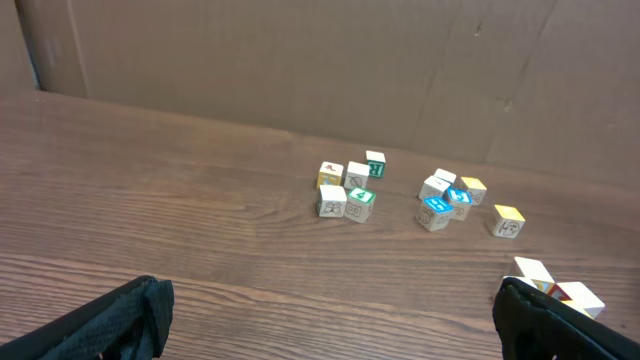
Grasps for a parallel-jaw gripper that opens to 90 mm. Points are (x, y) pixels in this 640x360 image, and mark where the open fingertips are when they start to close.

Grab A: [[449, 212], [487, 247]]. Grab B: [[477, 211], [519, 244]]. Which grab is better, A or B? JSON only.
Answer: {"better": "B", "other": "misses"}

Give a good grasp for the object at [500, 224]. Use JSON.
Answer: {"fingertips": [[476, 220], [529, 238]]}

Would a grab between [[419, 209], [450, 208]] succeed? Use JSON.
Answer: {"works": false, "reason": "finger_hits_object"}

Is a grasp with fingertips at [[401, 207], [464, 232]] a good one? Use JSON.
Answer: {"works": true}

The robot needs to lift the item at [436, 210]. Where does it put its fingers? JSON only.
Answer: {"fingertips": [[417, 202], [451, 238]]}

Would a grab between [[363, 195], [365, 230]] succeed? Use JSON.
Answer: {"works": true}

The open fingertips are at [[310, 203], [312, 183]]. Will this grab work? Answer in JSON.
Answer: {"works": false, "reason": "finger_hits_object"}

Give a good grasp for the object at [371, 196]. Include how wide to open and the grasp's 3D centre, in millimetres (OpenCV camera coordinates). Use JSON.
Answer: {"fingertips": [[315, 195], [374, 219]], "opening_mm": 82, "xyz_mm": [29, 34, 417]}

